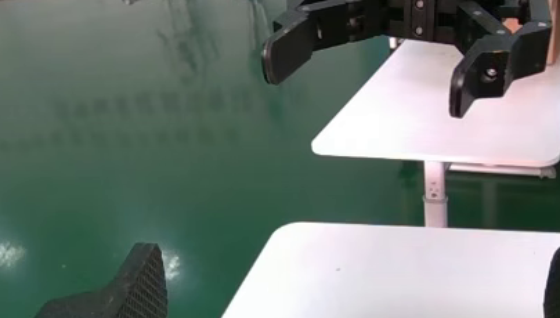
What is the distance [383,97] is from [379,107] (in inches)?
2.87

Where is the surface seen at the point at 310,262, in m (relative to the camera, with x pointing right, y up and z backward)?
(0.051, -0.171, -0.987)

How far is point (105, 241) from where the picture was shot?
252.0 cm

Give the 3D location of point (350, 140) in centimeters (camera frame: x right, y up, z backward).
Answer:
(16.5, 4.1, -140.4)

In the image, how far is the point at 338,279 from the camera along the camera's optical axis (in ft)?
3.071

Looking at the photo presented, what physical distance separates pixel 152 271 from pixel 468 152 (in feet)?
3.903

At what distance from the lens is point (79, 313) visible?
122 millimetres

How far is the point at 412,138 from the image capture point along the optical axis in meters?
1.349

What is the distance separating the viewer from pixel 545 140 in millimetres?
1264

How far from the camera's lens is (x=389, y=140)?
1.366 m

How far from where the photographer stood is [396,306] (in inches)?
33.75

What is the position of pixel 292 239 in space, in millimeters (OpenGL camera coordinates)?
(23, -143, -1055)

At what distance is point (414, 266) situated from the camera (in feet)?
3.038

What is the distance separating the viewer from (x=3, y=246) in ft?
8.421
